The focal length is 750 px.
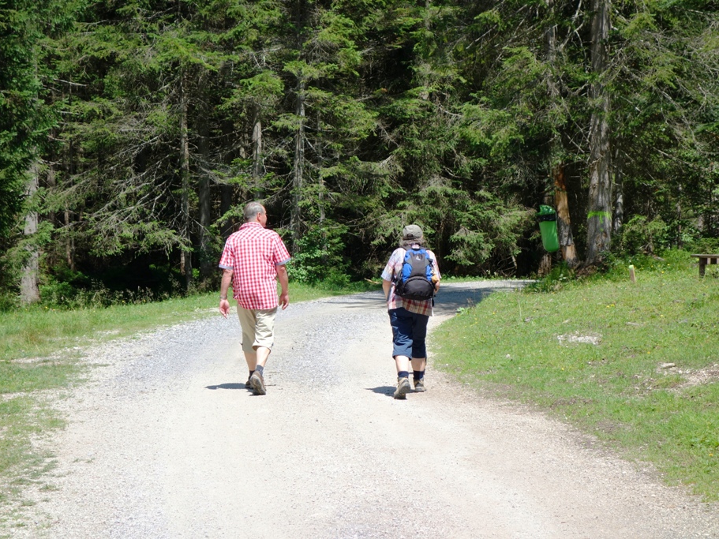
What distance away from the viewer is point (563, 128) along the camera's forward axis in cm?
2132

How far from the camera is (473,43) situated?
61.8 ft

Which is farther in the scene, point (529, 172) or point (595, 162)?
point (529, 172)

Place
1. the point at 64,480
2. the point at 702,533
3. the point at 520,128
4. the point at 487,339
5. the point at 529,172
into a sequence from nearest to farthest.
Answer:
the point at 702,533, the point at 64,480, the point at 487,339, the point at 520,128, the point at 529,172

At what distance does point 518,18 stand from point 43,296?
57.1ft

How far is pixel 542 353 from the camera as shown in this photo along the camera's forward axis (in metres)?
10.5

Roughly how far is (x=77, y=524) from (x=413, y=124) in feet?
74.9

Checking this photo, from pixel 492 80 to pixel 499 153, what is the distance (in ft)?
6.20

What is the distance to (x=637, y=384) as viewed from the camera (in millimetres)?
8262

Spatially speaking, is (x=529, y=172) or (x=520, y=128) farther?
(x=529, y=172)

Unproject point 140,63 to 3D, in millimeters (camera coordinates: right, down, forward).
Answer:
(-6776, -6385, 23049)

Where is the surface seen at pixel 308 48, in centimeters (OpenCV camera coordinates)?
(-164, -716, 2414)

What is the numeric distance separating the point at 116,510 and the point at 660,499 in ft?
12.2

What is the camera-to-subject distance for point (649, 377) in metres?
8.44

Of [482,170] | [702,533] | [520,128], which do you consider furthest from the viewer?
[482,170]

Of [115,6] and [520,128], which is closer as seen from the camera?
[520,128]

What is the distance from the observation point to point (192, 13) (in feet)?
84.3

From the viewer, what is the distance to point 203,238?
85.0 ft

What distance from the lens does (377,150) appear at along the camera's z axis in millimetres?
27069

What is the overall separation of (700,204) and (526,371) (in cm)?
1639

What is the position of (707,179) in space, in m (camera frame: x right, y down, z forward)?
(10.51, -2.72, 22.61)

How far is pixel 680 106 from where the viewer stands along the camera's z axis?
635 inches

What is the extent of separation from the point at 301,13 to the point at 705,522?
22.8 m
